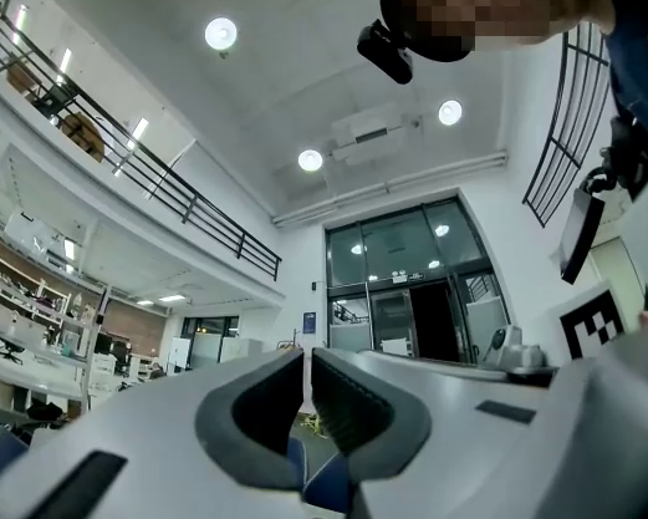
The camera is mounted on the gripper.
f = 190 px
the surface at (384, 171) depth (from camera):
4.7 m.
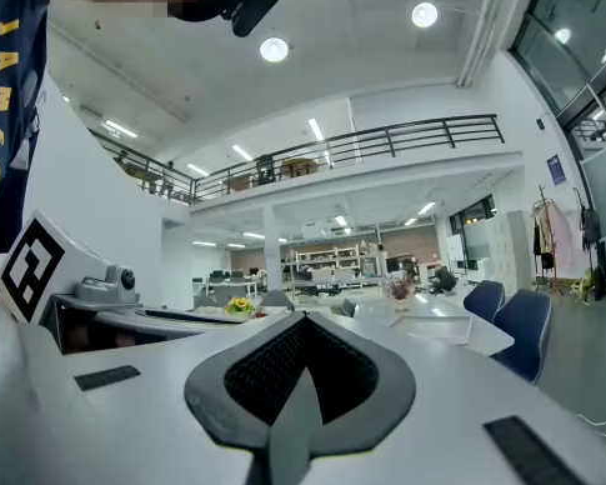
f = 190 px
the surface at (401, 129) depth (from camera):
3.3 m.
